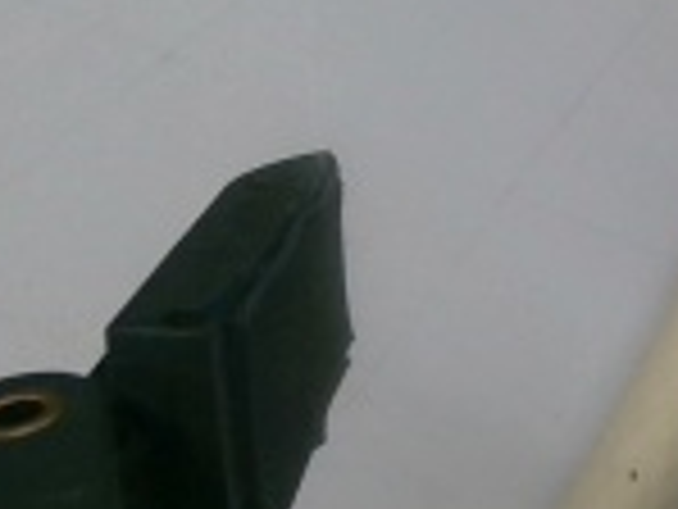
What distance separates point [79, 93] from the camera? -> 0.309 m
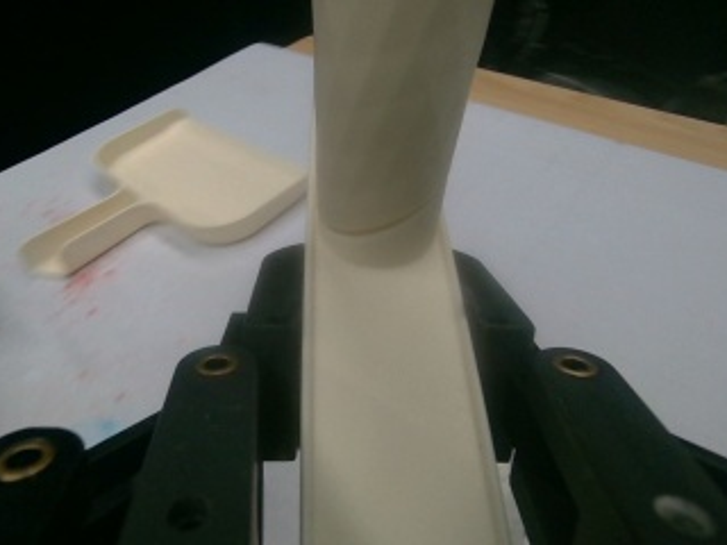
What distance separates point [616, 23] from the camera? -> 1.604 m
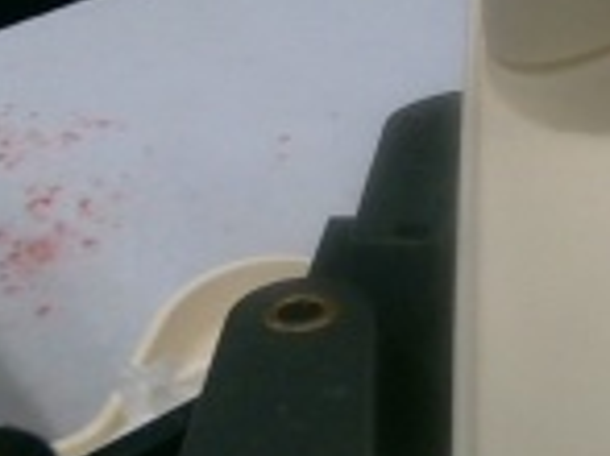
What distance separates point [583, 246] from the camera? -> 0.080 m
